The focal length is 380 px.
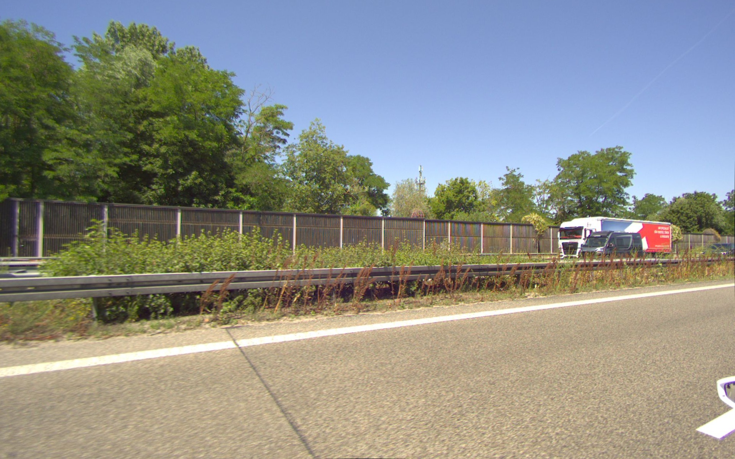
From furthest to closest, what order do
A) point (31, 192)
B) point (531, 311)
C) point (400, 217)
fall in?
point (400, 217) > point (31, 192) > point (531, 311)

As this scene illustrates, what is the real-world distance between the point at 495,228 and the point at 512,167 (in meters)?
18.8

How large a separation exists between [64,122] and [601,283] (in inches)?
1165

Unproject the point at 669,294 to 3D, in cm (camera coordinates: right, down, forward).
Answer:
(754, 151, 949)

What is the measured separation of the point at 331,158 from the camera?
3574 centimetres

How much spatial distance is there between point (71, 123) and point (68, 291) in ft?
78.2

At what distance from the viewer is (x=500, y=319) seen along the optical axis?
246 inches

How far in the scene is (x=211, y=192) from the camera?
28.2 m

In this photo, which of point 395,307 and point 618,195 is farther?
point 618,195

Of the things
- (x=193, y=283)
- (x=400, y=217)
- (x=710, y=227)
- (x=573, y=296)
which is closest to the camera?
(x=193, y=283)

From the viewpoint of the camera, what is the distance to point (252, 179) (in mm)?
27994

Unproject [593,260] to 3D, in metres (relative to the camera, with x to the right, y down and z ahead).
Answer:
(7.49, 0.91, 12.64)

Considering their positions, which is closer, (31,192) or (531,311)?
(531,311)

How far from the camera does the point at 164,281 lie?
19.6 ft

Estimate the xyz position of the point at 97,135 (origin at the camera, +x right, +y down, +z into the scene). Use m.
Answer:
(-17.15, -5.83, 23.73)

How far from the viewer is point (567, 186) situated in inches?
2009

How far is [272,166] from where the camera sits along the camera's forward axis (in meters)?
34.0

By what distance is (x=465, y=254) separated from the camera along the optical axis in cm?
982

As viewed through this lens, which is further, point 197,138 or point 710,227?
point 710,227

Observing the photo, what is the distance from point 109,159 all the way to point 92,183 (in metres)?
4.63

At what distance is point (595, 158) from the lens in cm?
5027

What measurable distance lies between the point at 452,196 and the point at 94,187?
33.6m

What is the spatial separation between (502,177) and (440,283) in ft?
159
